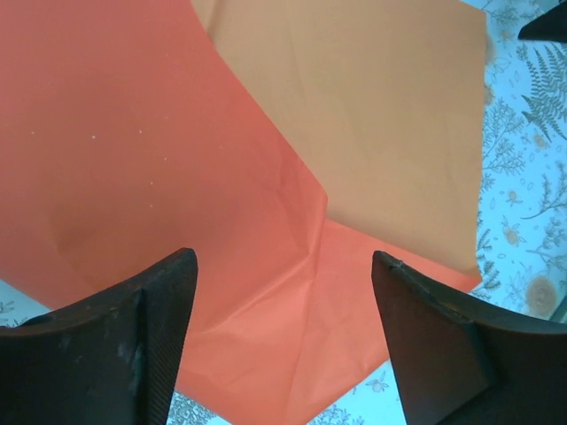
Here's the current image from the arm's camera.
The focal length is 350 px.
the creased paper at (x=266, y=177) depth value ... 0.272 metres
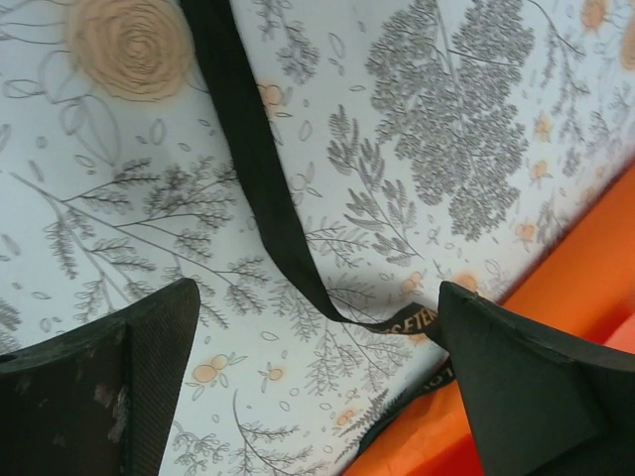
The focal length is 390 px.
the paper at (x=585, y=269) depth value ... 0.277 metres
